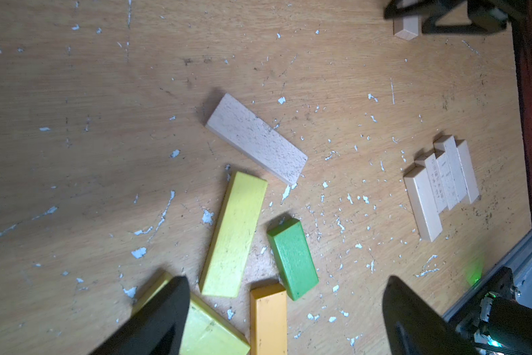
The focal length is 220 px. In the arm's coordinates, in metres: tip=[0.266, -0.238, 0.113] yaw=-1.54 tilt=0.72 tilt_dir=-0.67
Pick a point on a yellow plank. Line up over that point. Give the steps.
Yellow plank: at (233, 234)
Where the gripper would land: (224, 237)
Error right in the image ≈ 0.008 m
Error up in the image ≈ 0.002 m
Image right, in the arm's axes = (cos(yaw), sin(yaw)) = (cos(-1.54), sin(-1.54)) = (0.031, -1.000)
Image up, in the arm's axes = (-sin(yaw), cos(yaw)) = (1.000, 0.031)
Move = error right × image right + error up × image up = 0.008 × (0.031, -1.000) + 0.002 × (1.000, 0.031) = (0.002, -0.008) m
New position = tip + move = (0.266, -0.238) + (0.002, -0.008) = (0.268, -0.246) m
Distance to move = √(0.002² + (-0.008)²) = 0.008 m
Already lined up (within 0.02 m)? 0.008 < 0.02, so yes
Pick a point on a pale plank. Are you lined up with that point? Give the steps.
Pale plank: at (256, 139)
Where the gripper would land: (224, 237)
Error right in the image ≈ 0.025 m
Error up in the image ≈ 0.072 m
Image right, in the arm's axes = (cos(yaw), sin(yaw)) = (cos(-1.54), sin(-1.54)) = (0.031, -1.000)
Image up, in the arm's axes = (-sin(yaw), cos(yaw)) = (1.000, 0.031)
Move = error right × image right + error up × image up = 0.025 × (0.031, -1.000) + 0.072 × (1.000, 0.031) = (0.073, -0.023) m
New position = tip + move = (0.266, -0.238) + (0.073, -0.023) = (0.339, -0.261) m
Distance to move = √(0.073² + (-0.023)²) = 0.077 m
Lined up (within 0.02 m)? 0.077 ≥ 0.02, so no
